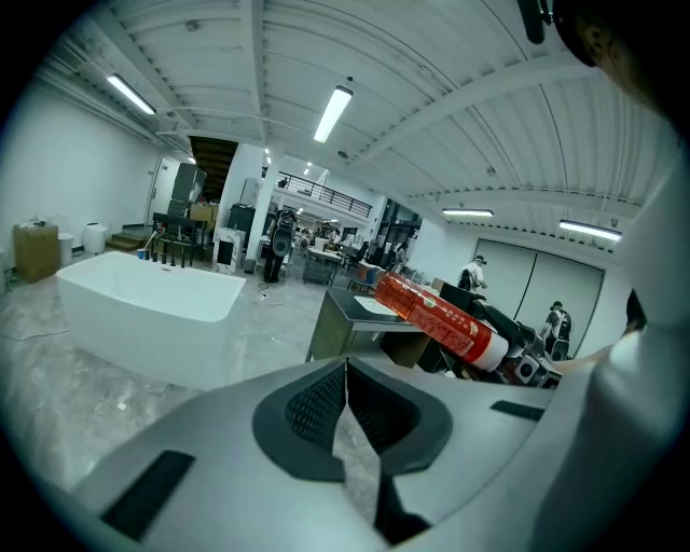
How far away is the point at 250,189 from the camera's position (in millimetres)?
3796

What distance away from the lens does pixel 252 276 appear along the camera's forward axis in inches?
116.85

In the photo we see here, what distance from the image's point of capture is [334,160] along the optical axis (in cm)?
316.8

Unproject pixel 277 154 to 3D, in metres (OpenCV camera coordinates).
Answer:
(-1.346, -2.564, 2.744)

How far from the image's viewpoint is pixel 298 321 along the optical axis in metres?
2.005

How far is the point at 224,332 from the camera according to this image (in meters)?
0.769

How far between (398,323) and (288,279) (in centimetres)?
294.3

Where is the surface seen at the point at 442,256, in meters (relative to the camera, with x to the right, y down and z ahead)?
(3.296, -0.764, 4.896)

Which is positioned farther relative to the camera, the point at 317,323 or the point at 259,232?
the point at 259,232

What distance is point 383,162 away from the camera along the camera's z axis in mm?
2721

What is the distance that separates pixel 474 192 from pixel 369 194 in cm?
413.5

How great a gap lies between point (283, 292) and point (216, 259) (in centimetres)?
143.2

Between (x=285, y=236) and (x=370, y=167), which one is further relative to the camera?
(x=370, y=167)

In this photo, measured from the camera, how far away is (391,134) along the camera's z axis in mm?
1773

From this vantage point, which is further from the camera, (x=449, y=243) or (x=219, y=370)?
(x=449, y=243)

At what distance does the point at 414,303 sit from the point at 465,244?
5553 millimetres

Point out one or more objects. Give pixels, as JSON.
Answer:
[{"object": "tub", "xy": [146, 306]}]

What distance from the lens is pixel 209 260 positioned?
2896mm
